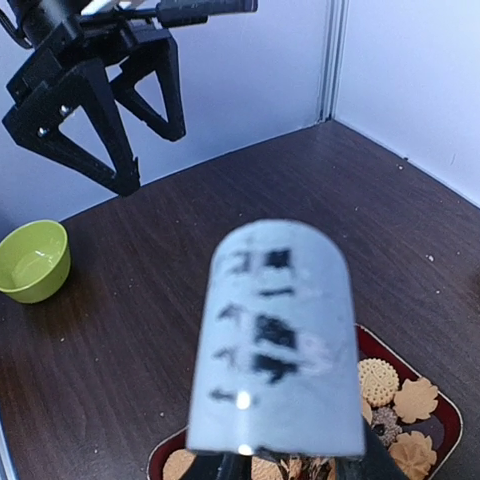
Query: Would moving the gripper 100 mm in its pointing direction leave it still before the green bowl located at (x=28, y=269)?
(A) No
(B) Yes
Result: B
Query: Would moving the gripper 46 mm in its pointing direction leave it still before the red tray located at (x=444, y=427)?
(A) Yes
(B) No
Result: A
Query: Tell me the sideways offset of the red tray located at (x=444, y=427) relative to the end effector.
(A) left: 139 mm
(B) right: 139 mm
Result: B
Query: What's the horizontal offset of the green bowl located at (x=28, y=269) from the tool tip in this view?
(A) left: 330 mm
(B) right: 330 mm
Result: A
